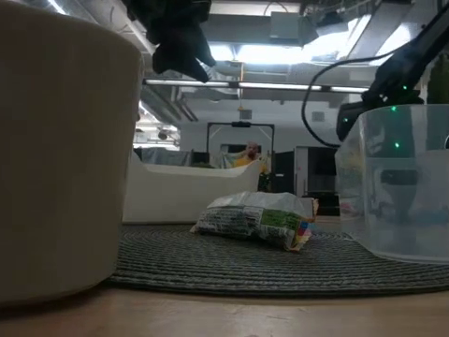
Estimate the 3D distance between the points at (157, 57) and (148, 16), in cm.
7.8
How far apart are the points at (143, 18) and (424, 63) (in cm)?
45.4
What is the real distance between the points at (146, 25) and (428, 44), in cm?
45.1
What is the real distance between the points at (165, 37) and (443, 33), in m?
0.445
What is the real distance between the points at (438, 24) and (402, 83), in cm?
10.9
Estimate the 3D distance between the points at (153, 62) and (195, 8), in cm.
12.4
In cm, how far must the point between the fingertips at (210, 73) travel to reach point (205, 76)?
2.1
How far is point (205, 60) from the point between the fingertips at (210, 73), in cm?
2.9
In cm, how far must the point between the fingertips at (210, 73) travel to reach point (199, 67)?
3.2
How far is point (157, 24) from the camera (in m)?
0.436
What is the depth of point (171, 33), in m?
0.399
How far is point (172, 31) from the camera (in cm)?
39.5
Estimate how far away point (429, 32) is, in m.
0.515
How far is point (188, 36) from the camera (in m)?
0.412
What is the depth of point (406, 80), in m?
0.520
